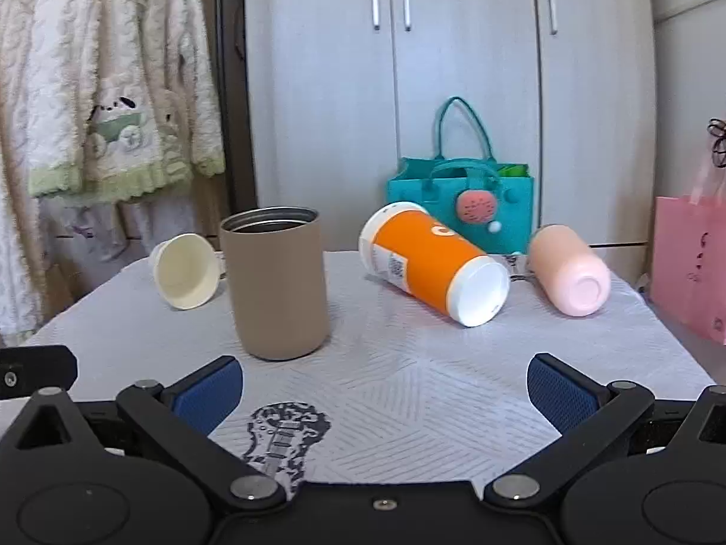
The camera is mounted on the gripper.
Question: Which direction word would mislead someone about where the tan cup at (270, 248) is relative to the orange cup at (406, 248), left or right?
Answer: right

Question: If image x increased to the left instead, would the x of the orange cup at (406, 248) minus the x of the tan cup at (270, 248) be negative or positive?
Answer: negative

